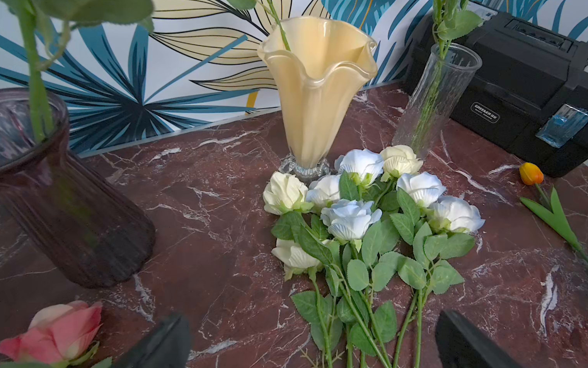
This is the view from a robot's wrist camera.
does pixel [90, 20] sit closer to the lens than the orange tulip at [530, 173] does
Yes.

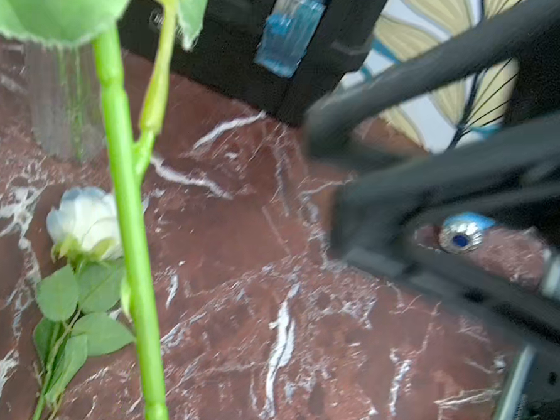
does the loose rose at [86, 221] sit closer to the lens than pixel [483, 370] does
Yes.

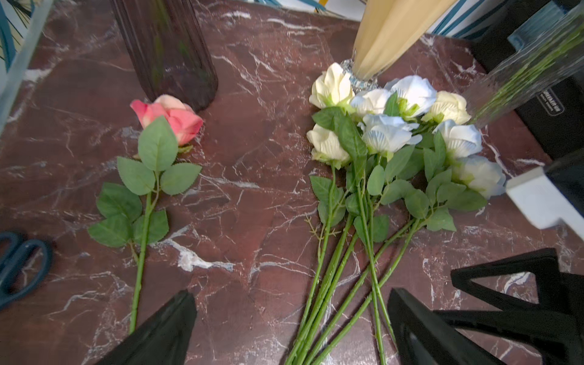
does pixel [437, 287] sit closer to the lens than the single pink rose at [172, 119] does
No.

